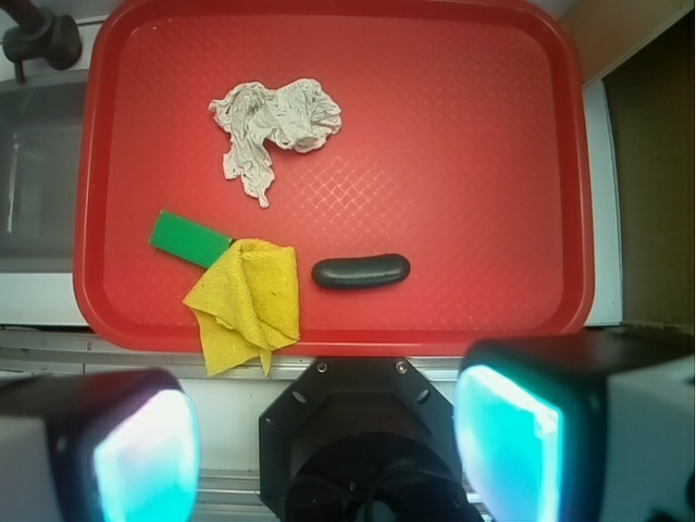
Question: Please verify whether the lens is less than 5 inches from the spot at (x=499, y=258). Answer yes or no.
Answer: No.

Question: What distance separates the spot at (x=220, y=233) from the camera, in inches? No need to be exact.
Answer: Approximately 11 inches.

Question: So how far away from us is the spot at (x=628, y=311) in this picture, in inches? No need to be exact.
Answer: Approximately 11 inches.

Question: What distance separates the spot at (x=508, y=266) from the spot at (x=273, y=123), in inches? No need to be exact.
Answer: Approximately 9 inches.

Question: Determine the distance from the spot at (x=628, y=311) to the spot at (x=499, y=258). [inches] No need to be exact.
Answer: Approximately 5 inches.

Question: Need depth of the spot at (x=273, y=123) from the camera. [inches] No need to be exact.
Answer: Approximately 11 inches.

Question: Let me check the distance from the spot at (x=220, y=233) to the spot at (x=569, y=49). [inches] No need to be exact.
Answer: Approximately 13 inches.

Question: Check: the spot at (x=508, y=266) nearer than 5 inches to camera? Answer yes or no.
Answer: No.

